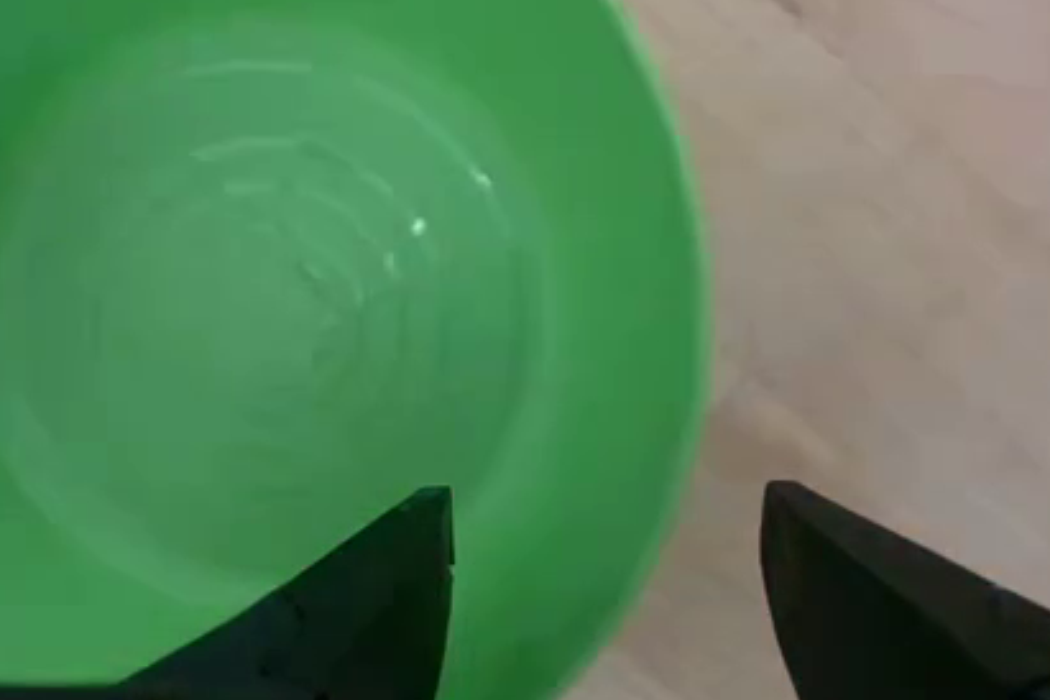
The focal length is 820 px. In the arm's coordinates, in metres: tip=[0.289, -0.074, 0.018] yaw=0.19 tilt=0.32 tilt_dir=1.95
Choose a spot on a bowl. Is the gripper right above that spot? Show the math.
Bowl: at (185, 318)
Going straight down, the gripper lands at: (598, 505)
Gap right in the picture ~ -0.064 m
Gap up in the picture ~ 0.027 m
Picture right, in the arm's axes = (cos(yaw), sin(yaw)) = (cos(0.19), sin(0.19)) = (0.982, 0.189)
Picture up, in the arm's axes = (-sin(yaw), cos(yaw)) = (-0.189, 0.982)
Move = gap right * picture right + gap up * picture up = -0.064 * (0.982, 0.189) + 0.027 * (-0.189, 0.982) = (-0.068, 0.014) m
New position = tip + move = (0.289, -0.074) + (-0.068, 0.014) = (0.221, -0.060) m
Length of the move = sqrt((-0.068)**2 + 0.014**2) = 0.069 m
Lined up (within 0.02 m)? 0.069 >= 0.02, so no
